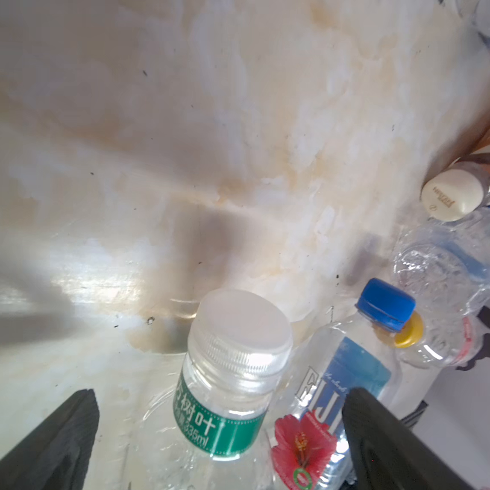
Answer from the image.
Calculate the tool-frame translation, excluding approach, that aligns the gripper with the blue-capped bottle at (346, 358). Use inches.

Right 3.7 inches, down 2.9 inches.

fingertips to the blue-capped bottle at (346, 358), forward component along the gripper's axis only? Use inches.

3.4 inches.

